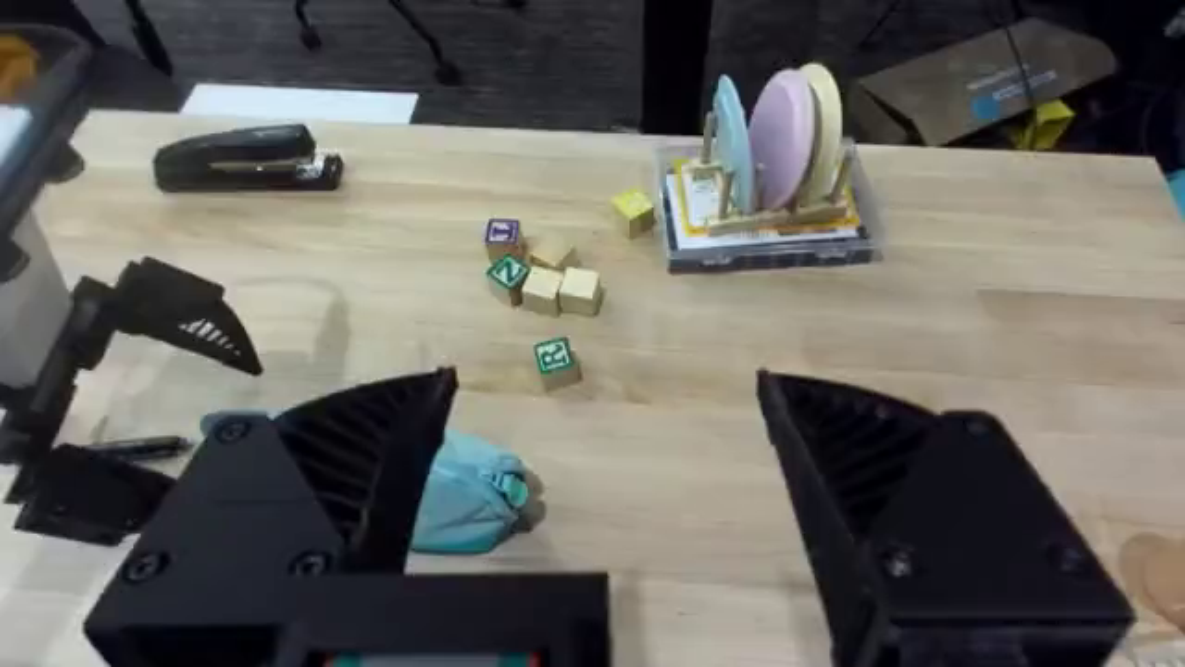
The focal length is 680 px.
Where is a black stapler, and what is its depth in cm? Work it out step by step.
Position in the image: (256, 158)
Edge pixels: (154, 160), (339, 156)
Span in the image = sqrt((339 - 154)^2 + (160 - 156)^2) = 185 px
Physical span ≈ 17.8 cm
Distance = focal length * physical span / span in the image = 680 * 17.8 / 185 = 65.4 cm
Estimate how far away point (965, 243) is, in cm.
63.6
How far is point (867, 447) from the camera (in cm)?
14.0
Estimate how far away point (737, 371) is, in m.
0.57
